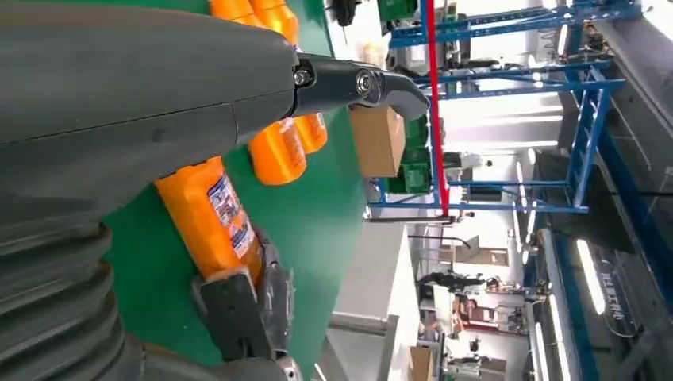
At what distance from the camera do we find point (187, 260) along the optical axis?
42.2 cm

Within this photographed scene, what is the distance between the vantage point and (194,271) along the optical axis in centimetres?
43.1

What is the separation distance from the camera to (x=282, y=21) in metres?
0.505

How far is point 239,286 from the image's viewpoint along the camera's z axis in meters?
0.341

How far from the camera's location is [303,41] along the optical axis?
27.57 inches
